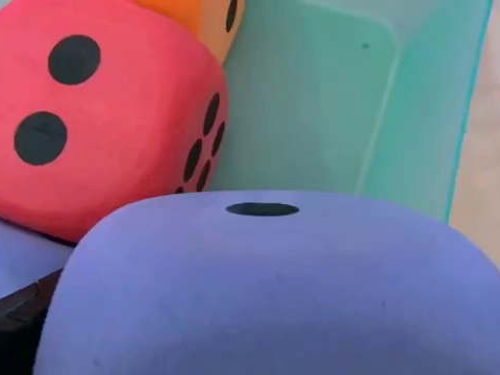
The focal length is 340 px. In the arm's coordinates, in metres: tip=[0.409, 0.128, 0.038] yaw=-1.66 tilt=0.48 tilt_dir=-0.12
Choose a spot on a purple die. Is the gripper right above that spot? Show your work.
Purple die: at (282, 280)
Going straight down, the gripper lands at: (254, 249)
Error right in the image ≈ -0.001 m
Error up in the image ≈ -0.003 m
Image right, in the arm's axes = (cos(yaw), sin(yaw)) = (cos(-1.66), sin(-1.66)) = (-0.089, -0.996)
Image up, in the arm's axes = (-sin(yaw), cos(yaw)) = (0.996, -0.089)
Move = error right * image right + error up * image up = -0.001 * (-0.089, -0.996) + (-0.003) * (0.996, -0.089) = (-0.003, 0.001) m
Target = tip + move = (0.409, 0.128) + (-0.003, 0.001) = (0.406, 0.129) m
Distance to move = sqrt((-0.003)^2 + 0.001^2) = 0.003 m
Lined up (within 0.02 m)? 0.003 < 0.02, so yes
